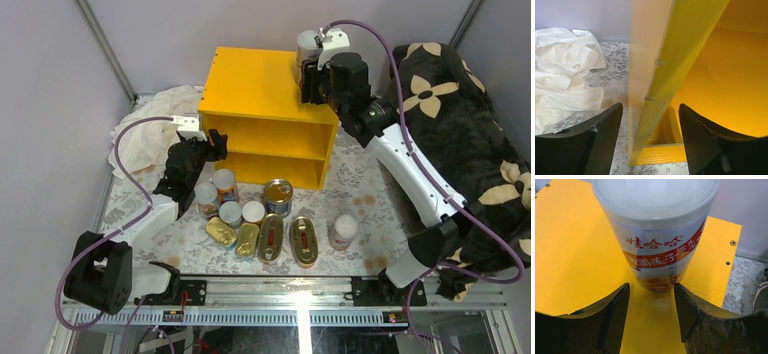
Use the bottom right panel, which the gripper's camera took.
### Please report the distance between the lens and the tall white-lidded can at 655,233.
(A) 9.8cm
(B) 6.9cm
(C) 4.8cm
(B) 6.9cm

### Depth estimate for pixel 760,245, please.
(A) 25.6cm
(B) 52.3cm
(B) 52.3cm

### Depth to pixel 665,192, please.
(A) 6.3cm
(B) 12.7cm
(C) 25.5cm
(A) 6.3cm

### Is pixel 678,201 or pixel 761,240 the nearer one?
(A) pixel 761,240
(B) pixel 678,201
(B) pixel 678,201

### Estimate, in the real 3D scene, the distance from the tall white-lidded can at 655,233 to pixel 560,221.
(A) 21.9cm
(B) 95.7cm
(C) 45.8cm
(A) 21.9cm

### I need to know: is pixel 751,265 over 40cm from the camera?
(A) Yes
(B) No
(A) Yes

